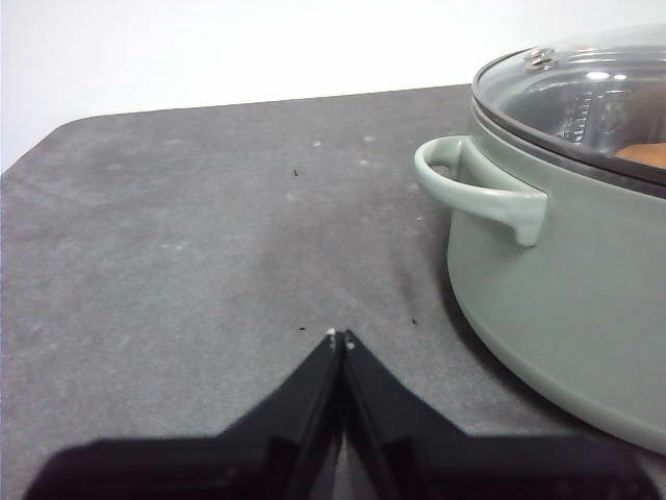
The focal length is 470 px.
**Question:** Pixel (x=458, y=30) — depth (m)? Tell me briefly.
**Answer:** Pixel (x=458, y=30) is at a depth of 0.728 m.

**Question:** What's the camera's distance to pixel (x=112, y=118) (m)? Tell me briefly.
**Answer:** Pixel (x=112, y=118) appears at a camera distance of 0.715 m.

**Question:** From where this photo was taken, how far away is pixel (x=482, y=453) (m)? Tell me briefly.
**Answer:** The camera sees pixel (x=482, y=453) at a depth of 0.055 m.

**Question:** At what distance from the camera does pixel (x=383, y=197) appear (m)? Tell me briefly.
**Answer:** The range from the camera to pixel (x=383, y=197) is 0.457 m.

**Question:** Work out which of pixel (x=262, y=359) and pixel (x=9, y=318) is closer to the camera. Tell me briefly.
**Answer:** In the depth comparison of pixel (x=262, y=359) and pixel (x=9, y=318), the closer one is pixel (x=262, y=359).

